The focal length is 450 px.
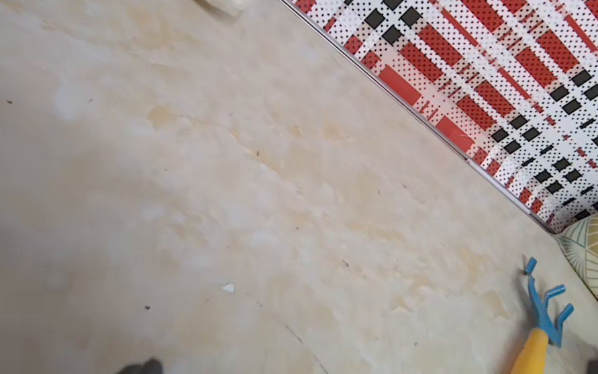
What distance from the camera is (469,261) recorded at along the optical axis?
45.7 cm

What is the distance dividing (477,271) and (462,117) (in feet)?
0.830

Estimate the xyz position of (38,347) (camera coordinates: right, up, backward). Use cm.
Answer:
(-10.1, -5.8, -20.9)

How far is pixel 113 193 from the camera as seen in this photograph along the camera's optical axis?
26.0 centimetres

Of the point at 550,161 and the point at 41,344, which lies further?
the point at 550,161

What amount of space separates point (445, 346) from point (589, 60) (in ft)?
1.366

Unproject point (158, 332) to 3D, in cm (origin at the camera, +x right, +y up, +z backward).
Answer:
(-6.4, -6.3, -23.9)

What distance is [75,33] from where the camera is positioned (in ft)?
0.971

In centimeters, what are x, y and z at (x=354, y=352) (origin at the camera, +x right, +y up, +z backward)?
(3.9, -9.9, -30.5)

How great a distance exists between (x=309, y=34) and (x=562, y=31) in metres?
0.324

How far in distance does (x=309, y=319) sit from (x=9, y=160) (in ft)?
0.585

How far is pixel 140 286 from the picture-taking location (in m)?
0.245

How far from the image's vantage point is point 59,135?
0.258m

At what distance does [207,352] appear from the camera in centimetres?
24.8

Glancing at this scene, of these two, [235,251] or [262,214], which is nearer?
[235,251]

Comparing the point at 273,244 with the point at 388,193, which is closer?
the point at 273,244

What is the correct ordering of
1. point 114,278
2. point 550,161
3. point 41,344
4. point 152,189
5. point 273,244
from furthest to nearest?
point 550,161
point 273,244
point 152,189
point 114,278
point 41,344

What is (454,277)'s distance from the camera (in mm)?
423

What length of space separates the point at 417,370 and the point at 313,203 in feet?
0.447

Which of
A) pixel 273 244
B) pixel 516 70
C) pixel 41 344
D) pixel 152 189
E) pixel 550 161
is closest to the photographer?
pixel 41 344

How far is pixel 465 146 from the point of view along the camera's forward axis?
25.63 inches

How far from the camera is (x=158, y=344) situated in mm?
236

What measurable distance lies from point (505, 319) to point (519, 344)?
2.4 cm
